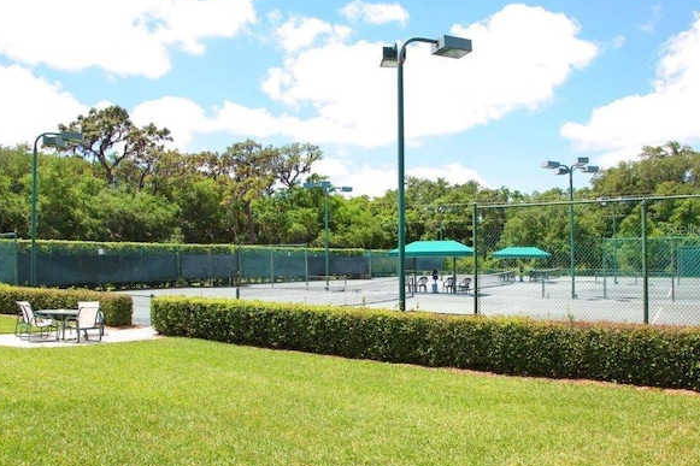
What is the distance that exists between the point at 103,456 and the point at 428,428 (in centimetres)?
295

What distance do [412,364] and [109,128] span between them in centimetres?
4976

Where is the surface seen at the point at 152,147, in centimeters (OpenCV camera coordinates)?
(-1726, -748, 5563)

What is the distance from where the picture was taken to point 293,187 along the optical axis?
60.1 metres

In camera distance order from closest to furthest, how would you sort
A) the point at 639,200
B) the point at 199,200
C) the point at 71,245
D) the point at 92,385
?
1. the point at 92,385
2. the point at 639,200
3. the point at 71,245
4. the point at 199,200

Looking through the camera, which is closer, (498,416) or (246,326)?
(498,416)

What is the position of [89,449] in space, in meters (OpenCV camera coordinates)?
(-2.22, 1.85, 5.45)

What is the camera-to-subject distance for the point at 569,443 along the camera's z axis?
5687mm

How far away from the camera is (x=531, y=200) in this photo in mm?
66237

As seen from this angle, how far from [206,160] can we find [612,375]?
52699mm

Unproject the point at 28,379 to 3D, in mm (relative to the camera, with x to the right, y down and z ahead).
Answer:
(-4244, 1939, 8424)

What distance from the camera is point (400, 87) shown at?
1117 centimetres

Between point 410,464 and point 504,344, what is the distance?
479 centimetres

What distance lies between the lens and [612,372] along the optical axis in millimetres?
8776

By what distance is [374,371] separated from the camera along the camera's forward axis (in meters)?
9.59

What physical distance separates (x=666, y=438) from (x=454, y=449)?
2037mm

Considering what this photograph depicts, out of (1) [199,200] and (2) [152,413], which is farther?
(1) [199,200]

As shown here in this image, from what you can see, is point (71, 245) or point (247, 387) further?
point (71, 245)

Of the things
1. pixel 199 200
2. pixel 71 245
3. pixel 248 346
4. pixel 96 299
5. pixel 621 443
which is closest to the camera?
pixel 621 443

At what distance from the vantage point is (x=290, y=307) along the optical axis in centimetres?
1217

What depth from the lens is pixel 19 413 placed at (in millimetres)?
6550

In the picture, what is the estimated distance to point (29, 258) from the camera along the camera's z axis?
87.8 ft

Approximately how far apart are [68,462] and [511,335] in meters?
6.42
